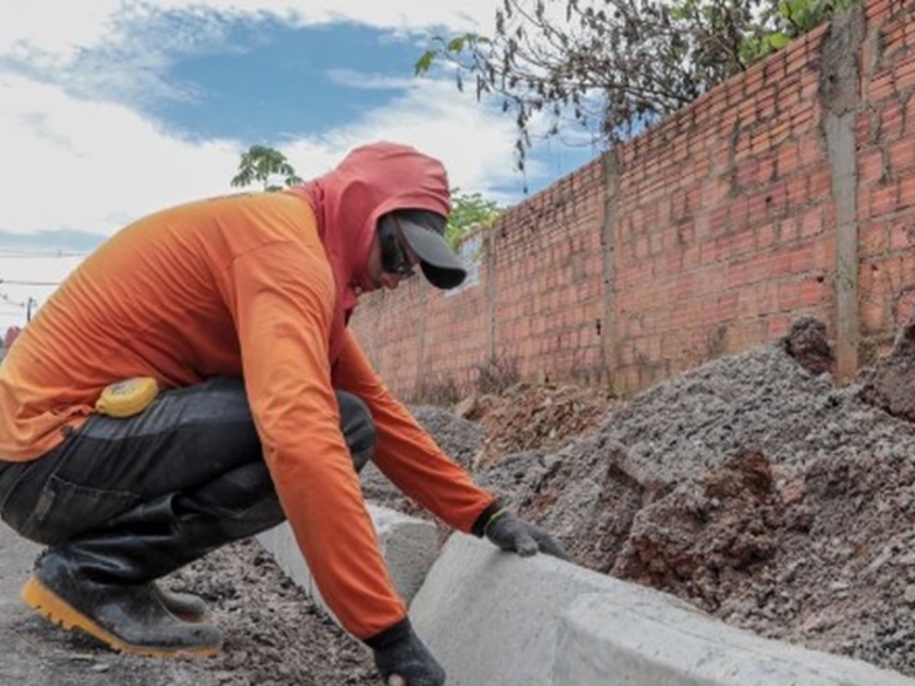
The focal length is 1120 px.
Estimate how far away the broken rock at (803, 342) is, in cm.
410.9
